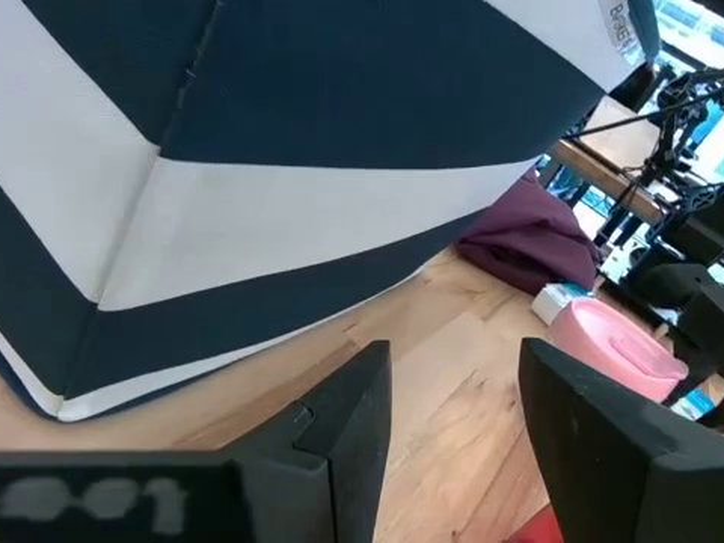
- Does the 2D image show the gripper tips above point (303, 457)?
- yes
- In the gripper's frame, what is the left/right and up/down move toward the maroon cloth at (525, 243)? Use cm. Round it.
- 11 centimeters right; 9 centimeters down
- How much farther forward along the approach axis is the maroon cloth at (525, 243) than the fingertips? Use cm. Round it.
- 42 centimeters
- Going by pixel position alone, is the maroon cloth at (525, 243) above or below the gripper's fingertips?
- above
